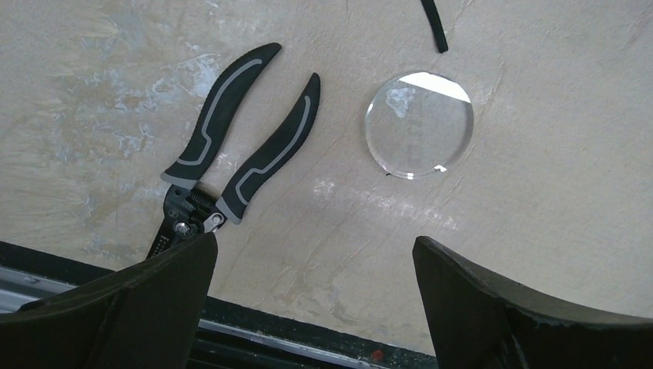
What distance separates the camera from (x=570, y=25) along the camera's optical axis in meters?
0.183

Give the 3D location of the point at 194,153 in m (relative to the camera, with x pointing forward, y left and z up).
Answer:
(0.194, 0.080, 0.019)

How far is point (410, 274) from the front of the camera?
0.243m

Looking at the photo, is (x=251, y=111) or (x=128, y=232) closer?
(x=251, y=111)

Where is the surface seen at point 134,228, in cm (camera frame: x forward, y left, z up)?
(22.5, 13.4, -2.9)

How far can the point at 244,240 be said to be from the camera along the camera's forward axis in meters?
0.230

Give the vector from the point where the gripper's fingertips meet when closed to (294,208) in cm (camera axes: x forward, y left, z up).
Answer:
(7.3, 1.7, 0.9)

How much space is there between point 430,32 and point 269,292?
204 mm

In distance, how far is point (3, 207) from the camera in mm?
217

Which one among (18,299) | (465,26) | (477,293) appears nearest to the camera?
(477,293)

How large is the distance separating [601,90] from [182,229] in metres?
0.271

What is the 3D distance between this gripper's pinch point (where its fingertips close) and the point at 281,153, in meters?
0.068

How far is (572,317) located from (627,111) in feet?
0.686

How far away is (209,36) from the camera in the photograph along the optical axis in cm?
18.1

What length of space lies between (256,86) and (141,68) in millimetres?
65

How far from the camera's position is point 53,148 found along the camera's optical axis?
20.3cm

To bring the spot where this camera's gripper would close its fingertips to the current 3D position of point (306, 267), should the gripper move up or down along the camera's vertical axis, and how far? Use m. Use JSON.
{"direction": "down", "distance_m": 0.035}

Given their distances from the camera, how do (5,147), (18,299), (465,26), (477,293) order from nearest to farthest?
(477,293)
(465,26)
(5,147)
(18,299)

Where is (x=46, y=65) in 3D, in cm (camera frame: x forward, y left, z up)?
(18.5, 16.0, 6.8)

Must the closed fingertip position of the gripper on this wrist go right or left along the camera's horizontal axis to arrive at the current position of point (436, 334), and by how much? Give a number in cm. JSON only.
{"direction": "right", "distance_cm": 4.4}

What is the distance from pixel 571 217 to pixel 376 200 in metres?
0.138

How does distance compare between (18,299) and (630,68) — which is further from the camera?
(18,299)

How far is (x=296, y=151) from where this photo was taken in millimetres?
199

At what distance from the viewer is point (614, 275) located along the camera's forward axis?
9.71 inches

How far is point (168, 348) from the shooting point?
4.07 inches

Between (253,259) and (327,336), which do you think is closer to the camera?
(253,259)

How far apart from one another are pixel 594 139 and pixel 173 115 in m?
0.261
